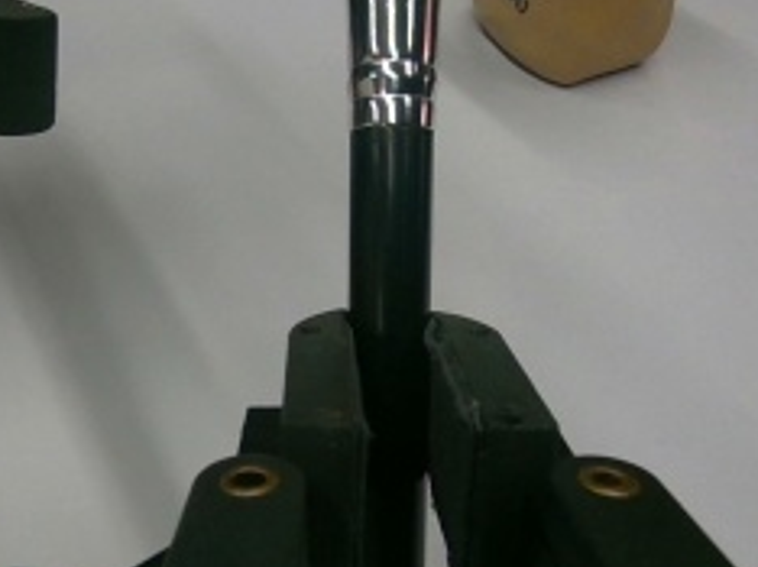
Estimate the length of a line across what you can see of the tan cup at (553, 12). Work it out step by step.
Actual size ≈ 7.5 cm
Opposite edges: (477, 12), (668, 12)
Size in the image = 668 − 477 = 191 px
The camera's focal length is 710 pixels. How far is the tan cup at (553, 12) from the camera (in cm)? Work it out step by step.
Distance from the camera = focal length × actual size ÷ size in the image = 710 × 7.5 ÷ 191 = 27.9 cm
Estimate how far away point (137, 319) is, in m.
0.217
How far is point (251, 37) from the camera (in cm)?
31.2
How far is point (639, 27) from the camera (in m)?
0.273
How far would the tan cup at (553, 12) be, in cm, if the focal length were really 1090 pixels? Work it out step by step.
Distance from the camera = focal length × actual size ÷ size in the image = 1090 × 7.5 ÷ 191 = 42.8 cm
